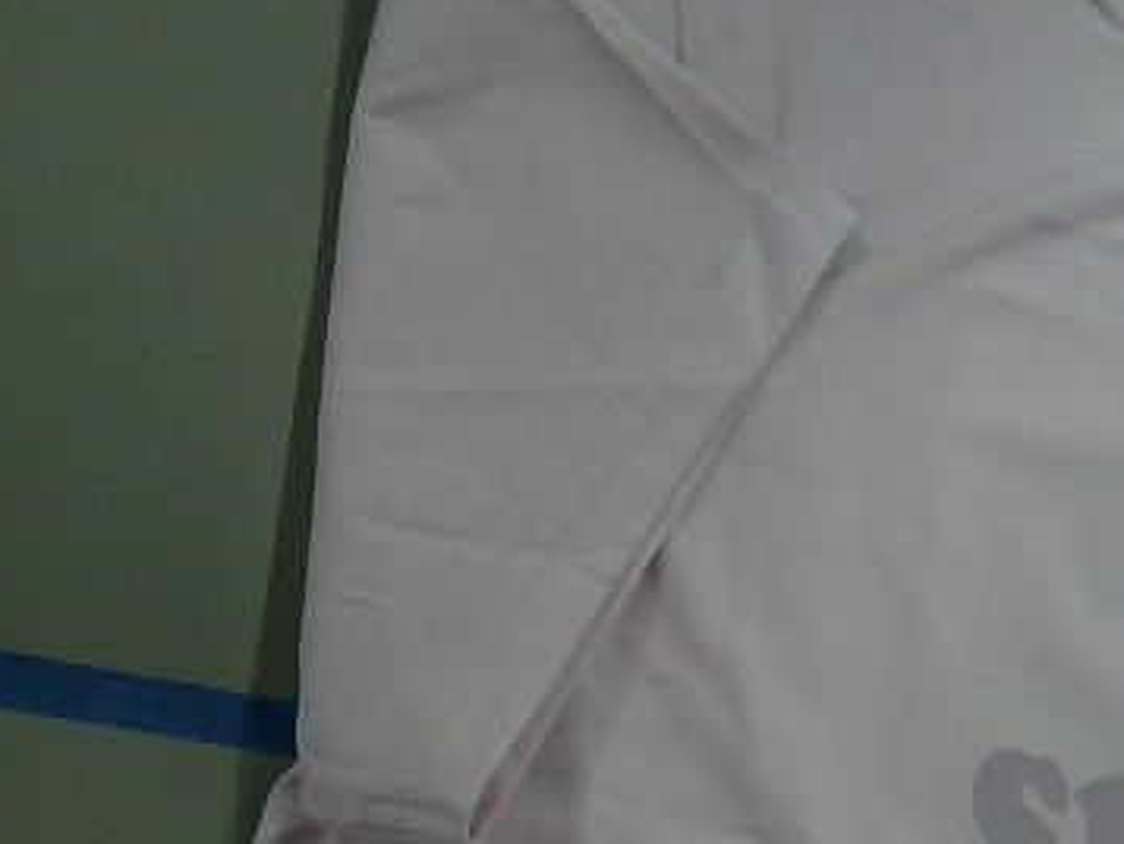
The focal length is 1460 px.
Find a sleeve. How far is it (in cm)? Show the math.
Position in the image: (577, 247)
Edges: (330, 325), (756, 376)
Apparent size = √((756 - 330)² + (376 - 325)²) = 429 px
Actual size ≈ 9.1 cm
Distance = focal length × actual size / apparent size = 1460 × 9.1 / 429 = 31.0 cm
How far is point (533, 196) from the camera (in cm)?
30.9
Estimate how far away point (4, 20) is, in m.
0.28
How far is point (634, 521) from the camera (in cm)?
30.4
